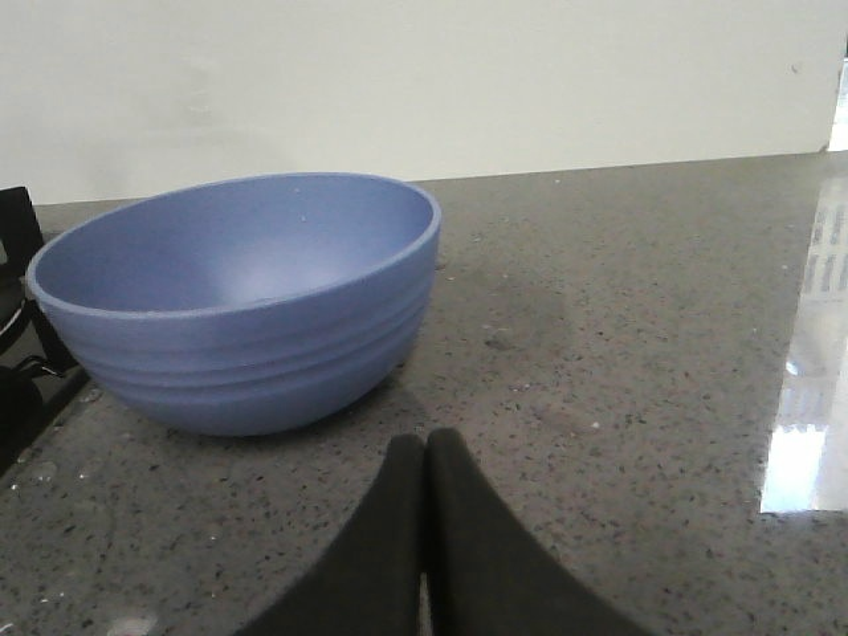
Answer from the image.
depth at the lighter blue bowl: 18 cm.
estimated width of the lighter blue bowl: 12 cm.
